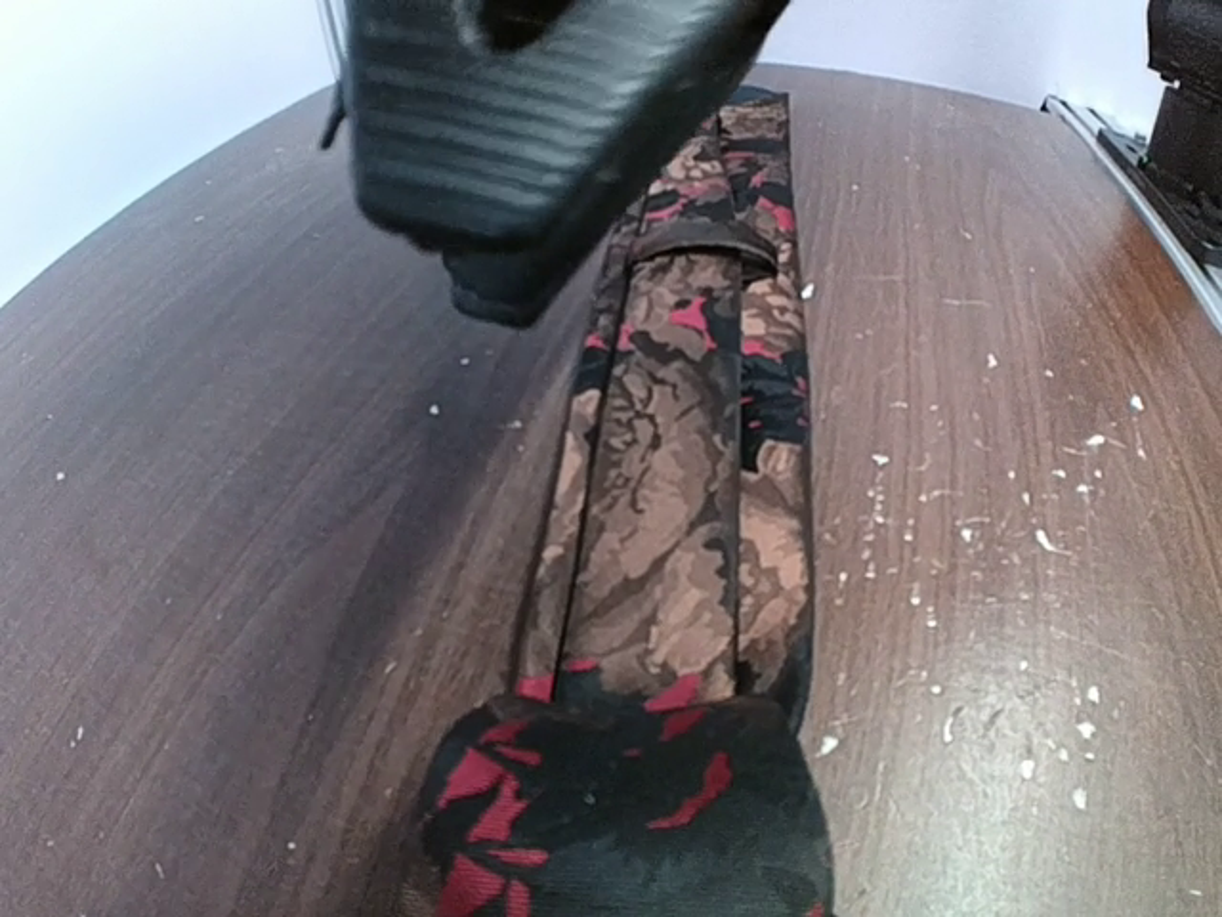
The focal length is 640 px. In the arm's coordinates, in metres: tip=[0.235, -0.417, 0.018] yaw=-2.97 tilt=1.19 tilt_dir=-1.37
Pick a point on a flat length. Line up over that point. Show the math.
Flat length: at (680, 459)
Spot straight below the gripper: (637, 823)
Offset right in the picture ≈ 0.010 m
Offset up in the picture ≈ 0.072 m
Picture right, in the arm's axes = (cos(yaw), sin(yaw)) = (cos(-2.97), sin(-2.97)) = (-0.985, -0.171)
Picture up, in the arm's axes = (-sin(yaw), cos(yaw)) = (0.171, -0.985)
Move = offset right · picture right + offset up · picture up = 0.010 · (-0.985, -0.171) + 0.072 · (0.171, -0.985) = (0.002, -0.073) m
New position = tip + move = (0.235, -0.417) + (0.002, -0.073) = (0.237, -0.490) m
Length of the move = √(0.002² + (-0.073)²) = 0.073 m
Lined up before the move (within 0.02 m)? 0.073 ≥ 0.02, so no
